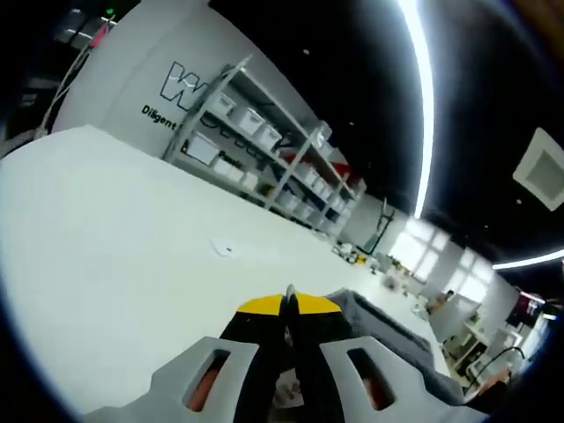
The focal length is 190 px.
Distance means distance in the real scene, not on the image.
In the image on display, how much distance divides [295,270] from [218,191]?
0.537 meters

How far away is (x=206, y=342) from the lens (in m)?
0.060

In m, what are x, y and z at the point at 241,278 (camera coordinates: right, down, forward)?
(-0.068, 0.106, 0.275)

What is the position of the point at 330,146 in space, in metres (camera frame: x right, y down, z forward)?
(0.793, -1.131, 3.139)

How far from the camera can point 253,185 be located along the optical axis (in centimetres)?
272.8

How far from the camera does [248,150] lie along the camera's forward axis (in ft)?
9.061

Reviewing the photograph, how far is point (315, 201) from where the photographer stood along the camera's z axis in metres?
4.368

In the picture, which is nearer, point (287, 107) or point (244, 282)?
point (244, 282)

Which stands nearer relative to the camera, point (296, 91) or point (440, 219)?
point (296, 91)

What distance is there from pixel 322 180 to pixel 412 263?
4.341 metres

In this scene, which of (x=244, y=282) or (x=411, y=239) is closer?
(x=244, y=282)

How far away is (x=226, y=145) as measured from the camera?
2501mm

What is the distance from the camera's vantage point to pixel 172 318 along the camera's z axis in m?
0.125

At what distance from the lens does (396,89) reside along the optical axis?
1738mm

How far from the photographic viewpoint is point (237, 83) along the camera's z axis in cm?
190.3

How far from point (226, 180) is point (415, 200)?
490.0 centimetres

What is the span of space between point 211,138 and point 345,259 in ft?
7.312

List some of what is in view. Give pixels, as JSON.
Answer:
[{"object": "broad white table", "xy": [106, 229]}]
